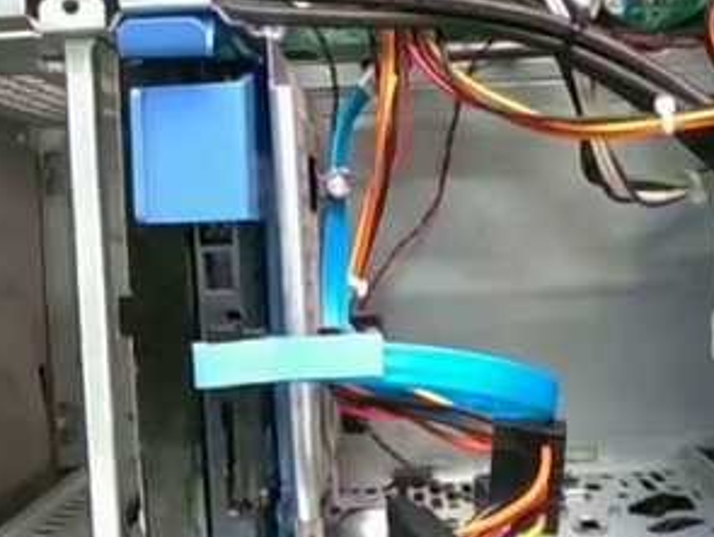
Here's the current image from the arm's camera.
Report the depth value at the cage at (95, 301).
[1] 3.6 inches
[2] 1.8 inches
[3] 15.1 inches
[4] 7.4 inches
4
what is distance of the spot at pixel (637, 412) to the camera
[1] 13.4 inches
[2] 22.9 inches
1
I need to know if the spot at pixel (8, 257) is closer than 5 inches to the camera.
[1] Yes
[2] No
2
